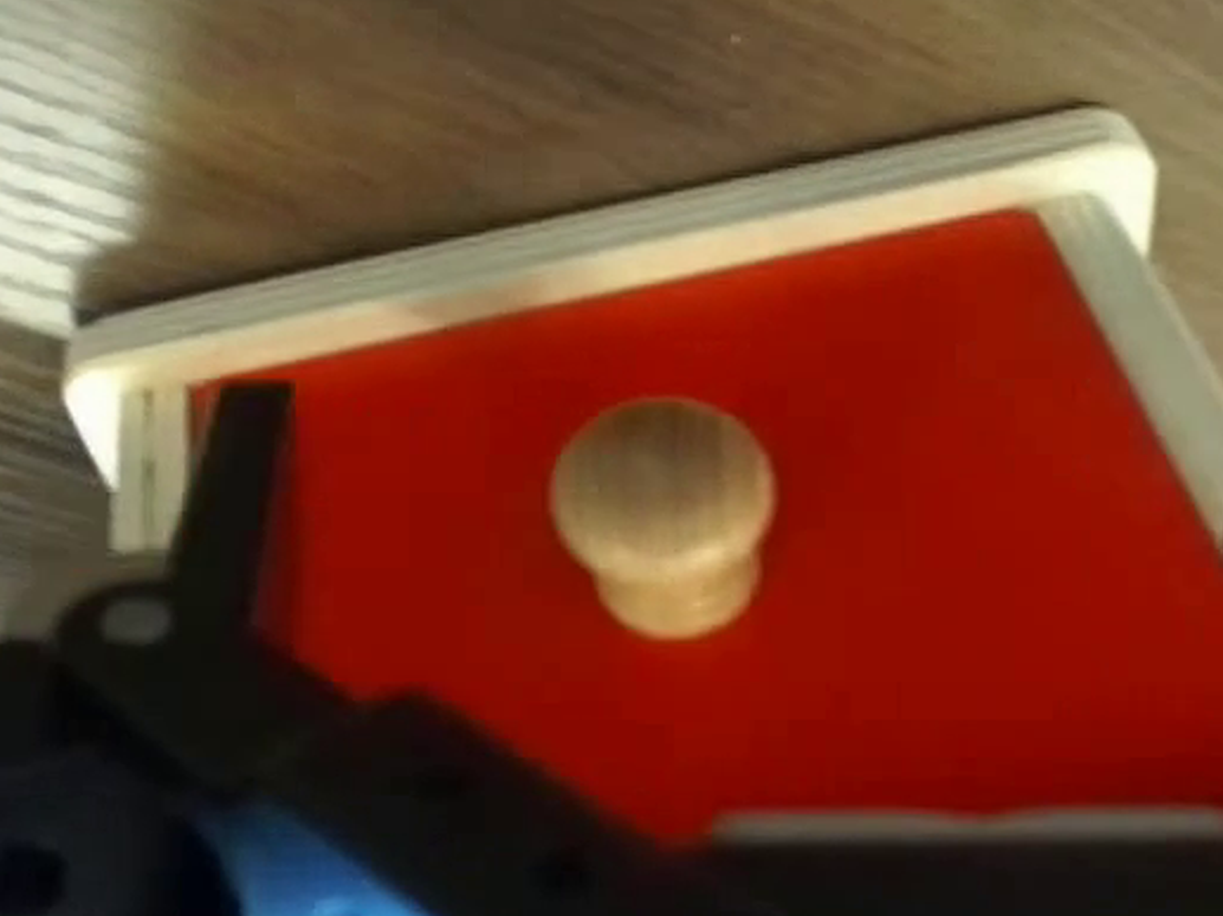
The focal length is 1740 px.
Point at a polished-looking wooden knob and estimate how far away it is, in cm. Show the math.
Pixel: (658, 486)
Edges: (606, 413), (741, 611)
Size in pixels = √((741 − 606)² + (611 − 413)²) = 240 px
Actual size ≈ 2.6 cm
Depth = focal length × actual size / size in pixels = 1740 × 2.6 / 240 = 18.9 cm
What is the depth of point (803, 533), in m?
0.196
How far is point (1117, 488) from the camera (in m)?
0.193
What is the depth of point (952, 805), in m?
0.173
